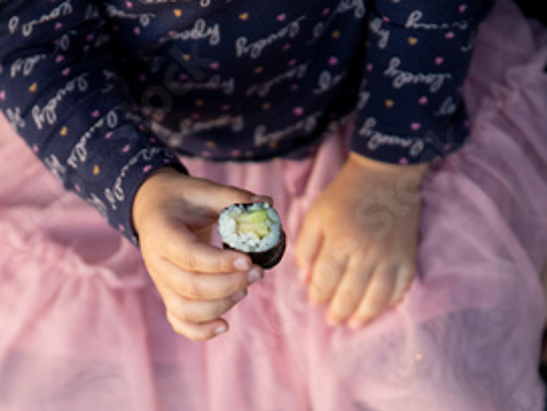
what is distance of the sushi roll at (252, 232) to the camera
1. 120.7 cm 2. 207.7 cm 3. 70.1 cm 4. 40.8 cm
3.
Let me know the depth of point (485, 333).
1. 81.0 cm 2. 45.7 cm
1.
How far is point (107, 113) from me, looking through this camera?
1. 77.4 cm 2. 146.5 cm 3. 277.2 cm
1.
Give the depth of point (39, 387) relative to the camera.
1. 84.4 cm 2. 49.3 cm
1.
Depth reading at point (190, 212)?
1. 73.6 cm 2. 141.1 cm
1.
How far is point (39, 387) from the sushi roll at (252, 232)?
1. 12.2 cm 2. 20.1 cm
2.
